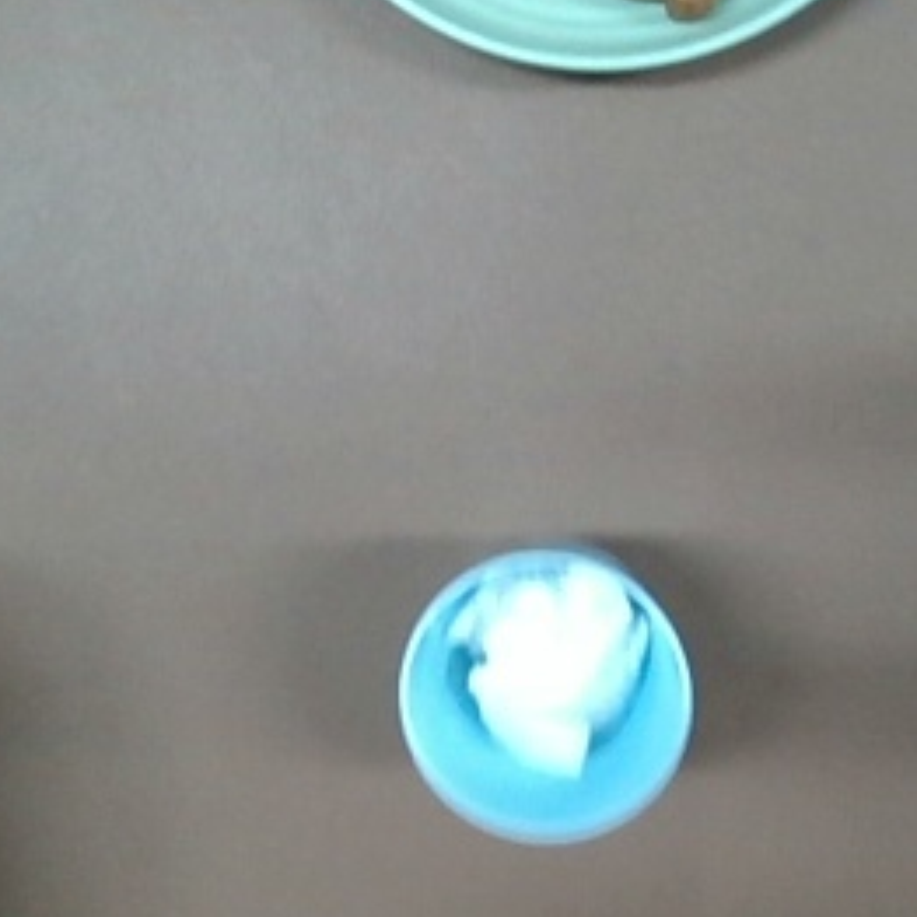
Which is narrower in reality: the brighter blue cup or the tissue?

tissue

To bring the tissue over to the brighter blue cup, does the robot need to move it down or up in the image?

down

